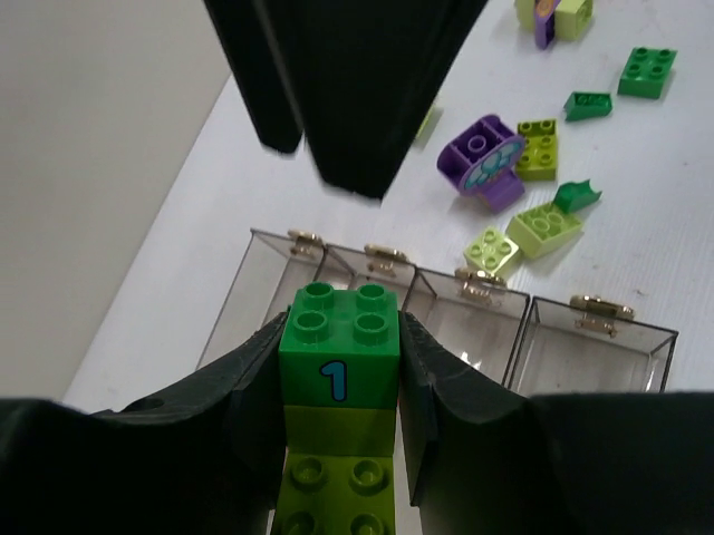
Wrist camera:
Query: In a mirror-image copy of this photo, is the yellow-green square lego at pixel <541, 229> to the right or left of the joined lime brick at pixel <340, 337>?
Result: Left
Query: If the joined lime brick at pixel <340, 337> drifted to the right in the image, would it gain clearance from the yellow-green square lego at pixel <541, 229>?
Result: No
Query: With view-space z negative in front of the camera, would the joined lime brick at pixel <340, 337> or the yellow-green square lego at pixel <541, 229> have a z of smaller magnitude? Answer the joined lime brick at pixel <340, 337> or the yellow-green square lego at pixel <541, 229>.
Result: The joined lime brick
